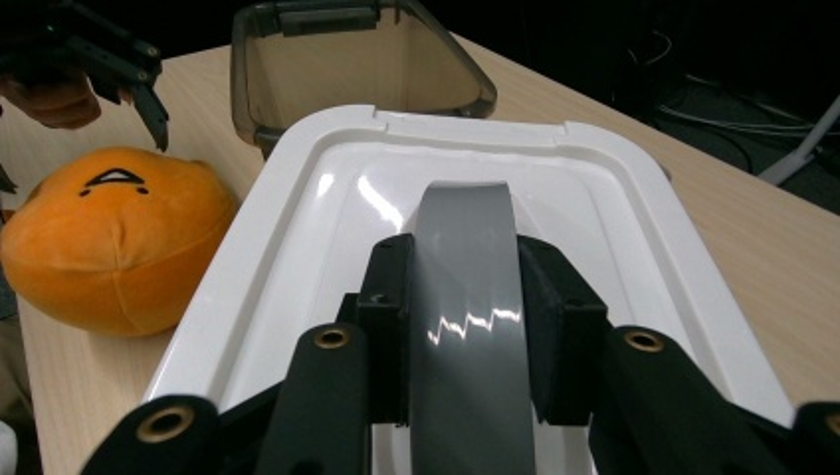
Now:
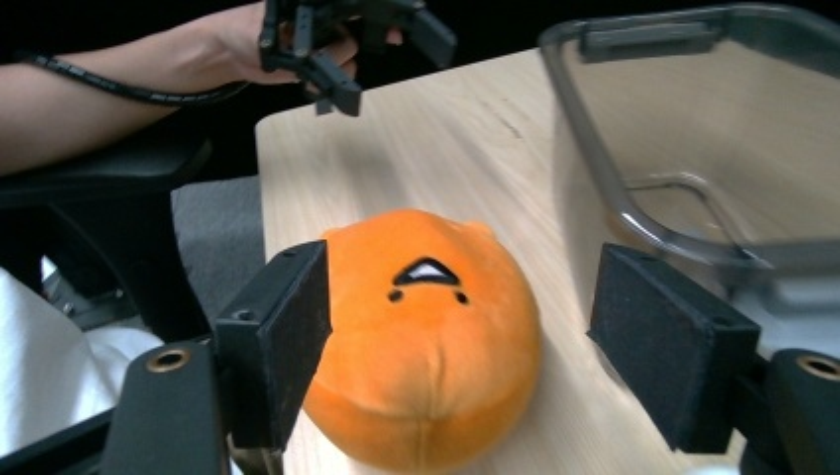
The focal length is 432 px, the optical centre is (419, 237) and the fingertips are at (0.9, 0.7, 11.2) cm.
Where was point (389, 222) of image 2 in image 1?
[95, 153]
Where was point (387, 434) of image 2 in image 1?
[86, 286]
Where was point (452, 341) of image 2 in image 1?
[131, 216]
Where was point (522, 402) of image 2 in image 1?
[203, 259]
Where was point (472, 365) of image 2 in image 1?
[148, 230]
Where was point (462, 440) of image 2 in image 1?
[151, 283]
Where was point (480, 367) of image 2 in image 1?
[156, 231]
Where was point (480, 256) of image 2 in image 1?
[174, 170]
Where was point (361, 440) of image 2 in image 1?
[67, 298]
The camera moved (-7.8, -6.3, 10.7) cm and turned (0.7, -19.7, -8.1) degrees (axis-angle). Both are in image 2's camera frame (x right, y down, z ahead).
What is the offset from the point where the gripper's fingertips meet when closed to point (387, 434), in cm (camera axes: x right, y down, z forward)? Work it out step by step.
In image 1: (86, 286)
Lens distortion: small
With the camera's turn undone = (86, 286) rotated by (-0.7, 19.7, 8.1) degrees = (276, 253)
Shift in y = 253 - 434 = -181 px
Pixels from centre = 253 - 237 = 16 px
Depth = (focal length · move down - pixels from centre · move ahead) / shift = (432 · (-6.3) - 16 · 10.7) / (-181) = (-2721.6 - 171.2) / (-181) = -2892.8 / (-181) = 16.0 cm
Right of the camera = (x - centre x) · depth / focal length = (387 - 419) · 16.0 / 432 = -1.2 cm
Down from the camera = (y - centre y) · depth / focal length = (434 - 237) · 16.0 / 432 = 7.3 cm
Offset = (right, down, depth) - fingertips = (-1.2, 7.3, 16.0) - (0.9, 0.7, 11.2) = (-2.1, 6.6, 4.8) cm
Between the fingers? no
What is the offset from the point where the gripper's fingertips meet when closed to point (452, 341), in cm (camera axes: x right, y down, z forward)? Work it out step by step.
In image 1: (131, 216)
Lens distortion: small
With the camera's turn undone = (131, 216) rotated by (-0.7, 19.7, 8.1) degrees = (316, 199)
Shift in y = 199 - 341 = -142 px
Pixels from centre = 199 - 237 = -38 px
Depth = (focal length · move down - pixels from centre · move ahead) / shift = (432 · (-6.3) - (-38) · 10.7) / (-142) = (-2721.6 - (-406.6)) / (-142) = -2315 / (-142) = 16.3 cm
Right of the camera = (x - centre x) · depth / focal length = (452 - 419) · 16.3 / 432 = 1.2 cm
Down from the camera = (y - centre y) · depth / focal length = (341 - 237) · 16.3 / 432 = 3.9 cm
Offset = (right, down, depth) - fingertips = (1.2, 3.9, 16.3) - (0.9, 0.7, 11.2) = (0.3, 3.2, 5.1) cm
Between the fingers? no
